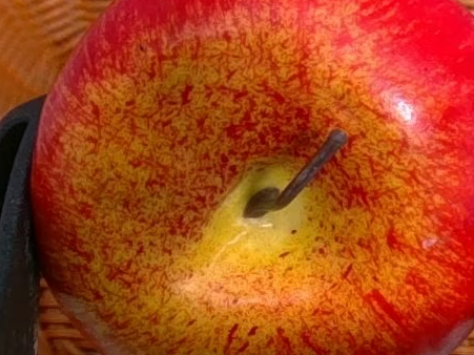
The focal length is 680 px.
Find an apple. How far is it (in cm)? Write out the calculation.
Location: (284, 63)
Opposite edges: (94, 22), (468, 333)
Size in the image = sqrt((468 - 94)^2 + (333 - 22)^2) = 486 px
True size ≈ 6.6 cm
Distance from the camera = focal length * true size / size in the image = 680 * 6.6 / 486 = 9.2 cm
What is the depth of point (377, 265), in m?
0.09
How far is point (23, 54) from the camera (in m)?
0.26
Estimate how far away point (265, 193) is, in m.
0.09
